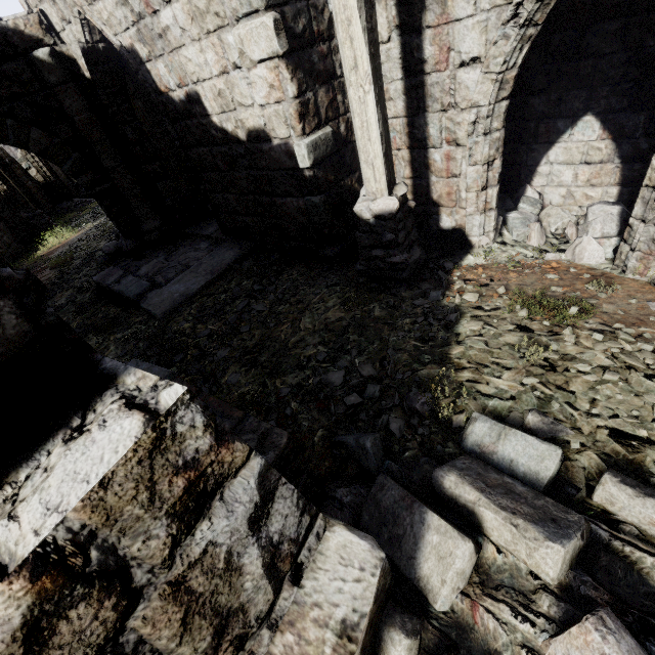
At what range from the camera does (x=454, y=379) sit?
2.94m

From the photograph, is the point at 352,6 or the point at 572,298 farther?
the point at 572,298

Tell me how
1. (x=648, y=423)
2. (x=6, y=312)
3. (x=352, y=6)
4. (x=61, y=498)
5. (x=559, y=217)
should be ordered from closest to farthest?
(x=61, y=498), (x=6, y=312), (x=648, y=423), (x=352, y=6), (x=559, y=217)

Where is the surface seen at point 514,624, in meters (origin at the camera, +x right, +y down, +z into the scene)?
(0.87, 1.38, 1.52)

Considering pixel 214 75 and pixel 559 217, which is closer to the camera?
pixel 214 75

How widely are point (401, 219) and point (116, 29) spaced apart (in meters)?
5.39

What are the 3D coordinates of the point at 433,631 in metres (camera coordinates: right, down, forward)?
(0.51, 1.46, 1.57)

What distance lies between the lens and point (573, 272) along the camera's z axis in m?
4.28

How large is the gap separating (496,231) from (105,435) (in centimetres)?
555

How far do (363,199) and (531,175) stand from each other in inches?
196

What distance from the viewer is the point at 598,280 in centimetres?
389

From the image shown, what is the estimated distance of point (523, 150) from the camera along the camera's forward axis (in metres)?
6.59

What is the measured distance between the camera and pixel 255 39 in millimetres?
3719

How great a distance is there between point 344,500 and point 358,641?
1083 mm

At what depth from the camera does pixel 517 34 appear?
325cm

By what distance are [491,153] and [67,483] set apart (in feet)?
16.6

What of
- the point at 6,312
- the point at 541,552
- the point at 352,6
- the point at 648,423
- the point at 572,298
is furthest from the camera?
the point at 572,298

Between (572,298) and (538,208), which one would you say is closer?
(572,298)

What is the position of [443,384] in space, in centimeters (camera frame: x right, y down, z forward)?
(105, 51, 296)

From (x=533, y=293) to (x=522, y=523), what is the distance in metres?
2.91

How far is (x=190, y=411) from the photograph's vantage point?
3.37 feet

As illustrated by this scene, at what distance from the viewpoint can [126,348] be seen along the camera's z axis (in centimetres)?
528

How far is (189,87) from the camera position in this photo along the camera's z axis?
194 inches
